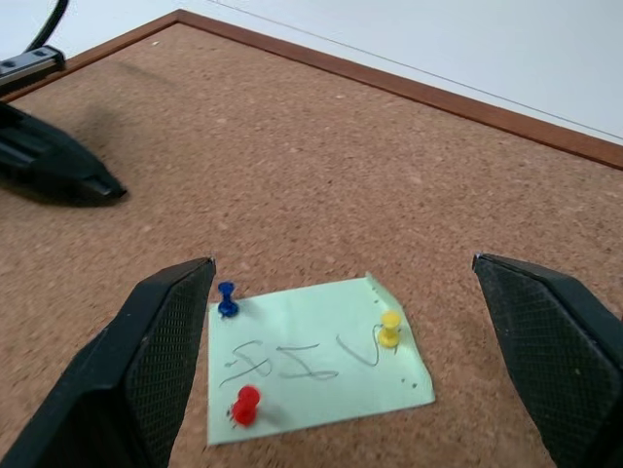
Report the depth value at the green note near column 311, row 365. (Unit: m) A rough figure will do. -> 0.13 metres
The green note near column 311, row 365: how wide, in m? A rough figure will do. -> 0.05 metres
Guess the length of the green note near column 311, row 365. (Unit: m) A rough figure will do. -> 0.07 metres
